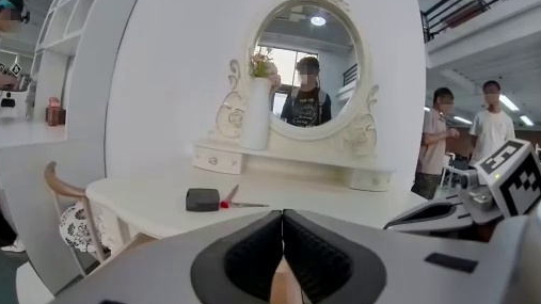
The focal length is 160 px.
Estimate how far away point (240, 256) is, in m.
0.064
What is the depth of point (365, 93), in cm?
61.4
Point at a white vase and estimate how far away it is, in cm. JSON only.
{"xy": [256, 120], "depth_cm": 52.4}
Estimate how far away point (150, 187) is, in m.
0.309
